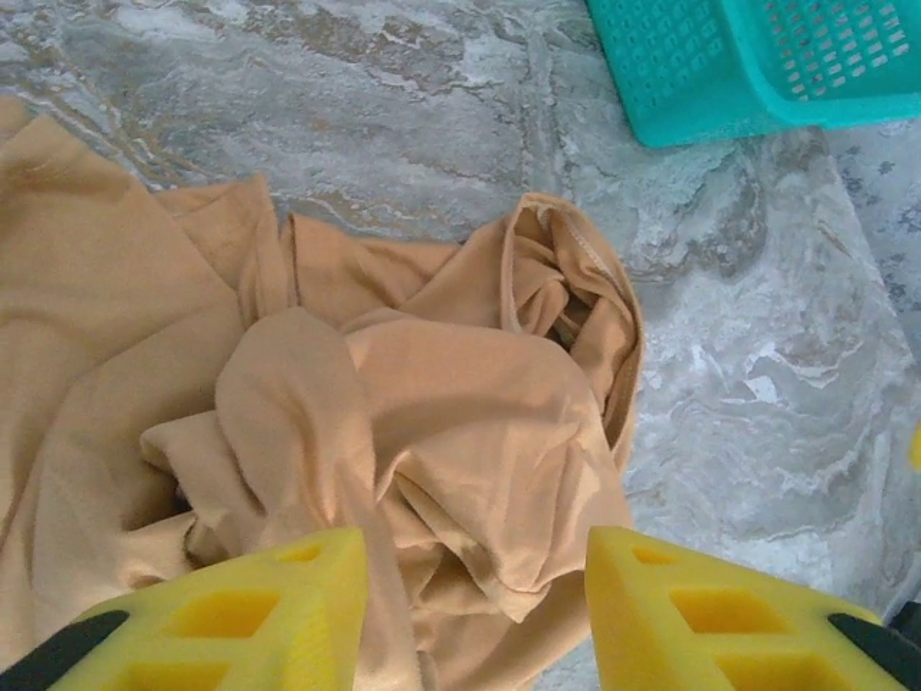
Along the approach vector, what's the offset from the TCP to the cloth @ 324,416?
70 mm
L/R offset to the cloth @ 324,416 from the tips?
left by 44 mm
Relative to my gripper, is the basket @ 705,71 on the left or the right?
right
vertical offset, wrist-cam image, gripper line to the basket @ 705,71
up by 76 mm
The basket @ 705,71 — how far ahead of the fingertips along the approach axis?
278 mm
